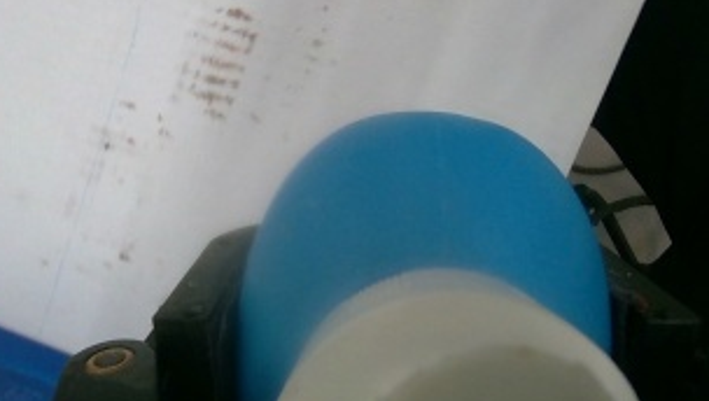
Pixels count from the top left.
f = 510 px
camera-to-surface at <227, 22> distance: 33.7 centimetres
the surface at <614, 190> depth estimate: 94.0 centimetres
measured distance the surface at <115, 22> to the surface at <591, 50>: 31.1 centimetres
depth reading for the surface at <691, 206>: 45.2 centimetres
the surface at <10, 190> to the surface at <614, 190> straight line: 93.2 centimetres
